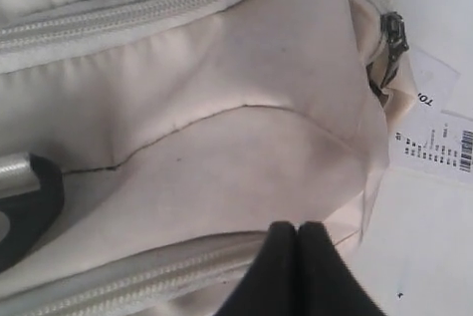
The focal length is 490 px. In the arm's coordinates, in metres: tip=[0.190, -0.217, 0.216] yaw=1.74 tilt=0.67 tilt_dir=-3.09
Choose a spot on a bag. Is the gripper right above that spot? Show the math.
Bag: pixel (197, 60)
Where the gripper would land: (262, 273)
Gap right in the image ≈ -0.028 m
Gap up in the image ≈ 0.057 m
Image right, in the arm's axes = (cos(yaw), sin(yaw)) = (cos(1.74), sin(1.74)) = (-0.168, 0.986)
Image up, in the arm's axes = (-sin(yaw), cos(yaw)) = (-0.986, -0.168)
Move = gap right * image right + gap up * image up = -0.028 * (-0.168, 0.986) + 0.057 * (-0.986, -0.168) = (-0.051, -0.037) m
Goal = tip + move = (0.190, -0.217) + (-0.051, -0.037) = (0.139, -0.254) m
Length of the move = sqrt((-0.051)^2 + (-0.037)^2) = 0.063 m
Lined up (within 0.02 m)? 0.063 >= 0.02, so no
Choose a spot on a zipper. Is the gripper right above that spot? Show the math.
Zipper: pixel (47, 314)
Where the gripper would land: (262, 273)
Gap right in the image ≈ -0.059 m
Gap up in the image ≈ -0.012 m
Image right, in the arm's axes = (cos(yaw), sin(yaw)) = (cos(1.74), sin(1.74)) = (-0.168, 0.986)
Image up, in the arm's axes = (-sin(yaw), cos(yaw)) = (-0.986, -0.168)
Move = gap right * image right + gap up * image up = -0.059 * (-0.168, 0.986) + (-0.012) * (-0.986, -0.168) = (0.022, -0.056) m
Goal = tip + move = (0.190, -0.217) + (0.022, -0.056) = (0.212, -0.273) m
Length of the move = sqrt(0.022^2 + (-0.056)^2) = 0.060 m
Lined up (within 0.02 m)? 0.060 >= 0.02, so no
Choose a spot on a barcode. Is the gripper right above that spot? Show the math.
Barcode: pixel (467, 142)
Where the gripper would land: (262, 273)
Gap right in the image ≈ 0.147 m
Gap up in the image ≈ 0.093 m
Image right, in the arm's axes = (cos(yaw), sin(yaw)) = (cos(1.74), sin(1.74)) = (-0.168, 0.986)
Image up, in the arm's axes = (-sin(yaw), cos(yaw)) = (-0.986, -0.168)
Move = gap right * image right + gap up * image up = 0.147 * (-0.168, 0.986) + 0.093 * (-0.986, -0.168) = (-0.116, 0.129) m
Goal = tip + move = (0.190, -0.217) + (-0.116, 0.129) = (0.074, -0.088) m
Length of the move = sqrt((-0.116)^2 + 0.129^2) = 0.173 m
Lined up (within 0.02 m)? 0.173 >= 0.02, so no
